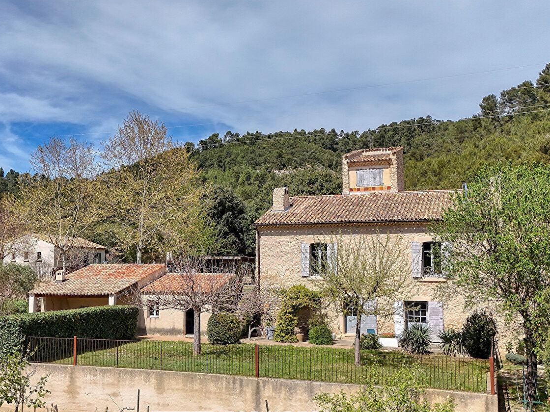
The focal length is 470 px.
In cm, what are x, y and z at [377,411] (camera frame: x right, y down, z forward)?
(225, 453, 1043)

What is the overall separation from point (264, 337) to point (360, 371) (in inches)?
338

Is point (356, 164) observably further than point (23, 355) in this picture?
Yes

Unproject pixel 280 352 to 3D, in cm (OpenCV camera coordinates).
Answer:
(16, 500, 1603)

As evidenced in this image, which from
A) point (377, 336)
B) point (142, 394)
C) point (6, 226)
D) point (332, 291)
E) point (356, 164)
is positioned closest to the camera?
point (142, 394)

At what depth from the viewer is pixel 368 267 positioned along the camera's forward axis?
56.7 feet

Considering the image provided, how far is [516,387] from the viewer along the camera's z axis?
47.8 ft

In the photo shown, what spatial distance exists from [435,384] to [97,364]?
9.47 metres

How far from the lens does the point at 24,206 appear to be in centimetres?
3019

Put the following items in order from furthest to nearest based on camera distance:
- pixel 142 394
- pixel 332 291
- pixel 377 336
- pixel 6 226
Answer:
pixel 6 226
pixel 377 336
pixel 332 291
pixel 142 394

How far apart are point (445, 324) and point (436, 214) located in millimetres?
4668

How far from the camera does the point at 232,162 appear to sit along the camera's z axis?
77.4 metres

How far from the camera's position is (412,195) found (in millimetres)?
23373

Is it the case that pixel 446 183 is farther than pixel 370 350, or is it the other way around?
pixel 446 183

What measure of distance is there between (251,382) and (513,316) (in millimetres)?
8314

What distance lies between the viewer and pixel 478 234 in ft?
46.8

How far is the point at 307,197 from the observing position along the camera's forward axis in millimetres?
25583

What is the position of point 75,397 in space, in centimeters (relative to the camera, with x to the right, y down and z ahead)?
(-590, 565, 1353)

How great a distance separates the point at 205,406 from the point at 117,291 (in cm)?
1030

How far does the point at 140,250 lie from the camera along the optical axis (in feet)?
97.0

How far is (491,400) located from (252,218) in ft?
109

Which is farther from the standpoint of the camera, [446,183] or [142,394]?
[446,183]

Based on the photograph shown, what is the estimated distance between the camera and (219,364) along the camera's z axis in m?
14.0
